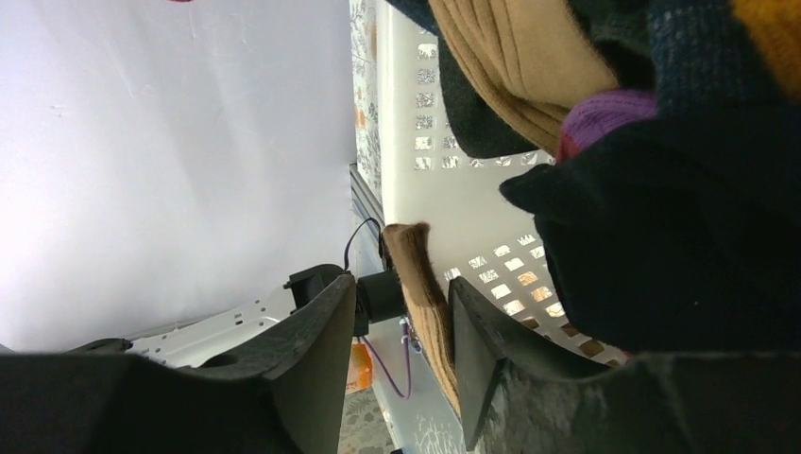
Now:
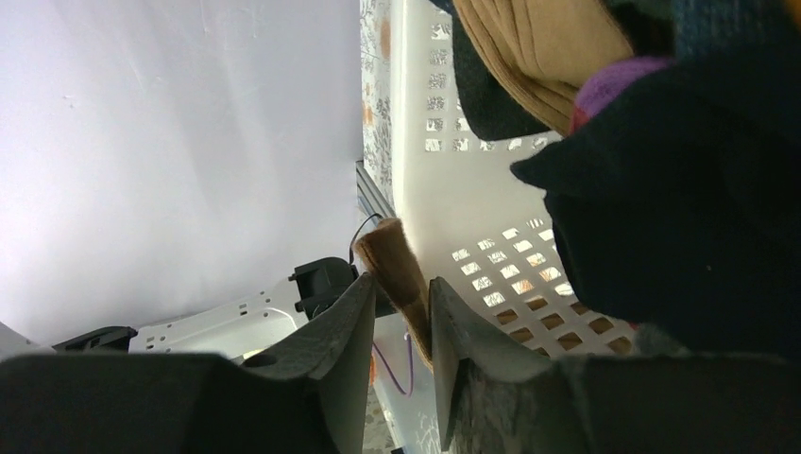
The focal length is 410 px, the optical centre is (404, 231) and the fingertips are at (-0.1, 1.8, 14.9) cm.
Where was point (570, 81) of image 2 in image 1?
[557, 103]
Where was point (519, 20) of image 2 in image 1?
[504, 43]
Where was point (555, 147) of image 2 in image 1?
[544, 172]
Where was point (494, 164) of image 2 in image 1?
[484, 179]
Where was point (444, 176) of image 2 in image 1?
[434, 192]
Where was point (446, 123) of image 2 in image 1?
[435, 138]
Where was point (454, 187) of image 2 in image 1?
[445, 204]
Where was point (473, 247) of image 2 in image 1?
[465, 265]
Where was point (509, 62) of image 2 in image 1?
[496, 83]
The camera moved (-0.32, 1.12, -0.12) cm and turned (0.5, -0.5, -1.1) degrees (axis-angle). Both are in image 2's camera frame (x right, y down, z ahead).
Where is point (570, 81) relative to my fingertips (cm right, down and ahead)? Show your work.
In image 1: (557, 103)
Lens distortion: small
Without the rotation = (557, 103) rotated by (-0.5, 0.5, 1.1) degrees = (563, 109)
Disparity in y = 109 − 81 = 28 px
Pixels from centre = 109 − 231 = -122 px
Depth = (focal length × move down − pixels from centre × move ahead) / disparity = (410 × 1.12 − (-122) × (-0.12)) / 28 = (459.2 − 14.64) / 28 = 444.56 / 28 = 15.9 cm
Right of the camera = (x − centre x) × depth / focal length = (570 − 404) × 15.9 / 410 = 6.4 cm
Down from the camera = (y − centre y) × depth / focal length = (81 − 231) × 15.9 / 410 = -5.8 cm
From the fingertips = (right, down, depth) − fingertips = (6.4, -5.8, 15.9) − (-0.1, 1.8, 14.9) = (6.5, -7.6, 1.0) cm
Would the fingertips close on that exact spot? no
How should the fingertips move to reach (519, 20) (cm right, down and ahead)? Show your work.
In image 1: (504, 43)
Lens distortion: small
Without the rotation = (504, 43) rotated by (-0.5, 0.5, 1.1) degrees = (511, 49)
Disparity in y = 49 − 20 = 29 px
Pixels from centre = 49 − 231 = -182 px
Depth = (focal length × move down − pixels from centre × move ahead) / disparity = (410 × 1.12 − (-182) × (-0.12)) / 29 = (459.2 − 21.84) / 29 = 437.36 / 29 = 15.1 cm
Right of the camera = (x − centre x) × depth / focal length = (519 − 404) × 15.1 / 410 = 4.2 cm
Down from the camera = (y − centre y) × depth / focal length = (20 − 231) × 15.1 / 410 = -7.8 cm
From the fingertips = (right, down, depth) − fingertips = (4.2, -7.8, 15.1) − (-0.1, 1.8, 14.9) = (4.3, -9.6, 0.2) cm
Would the fingertips close on that exact spot? no
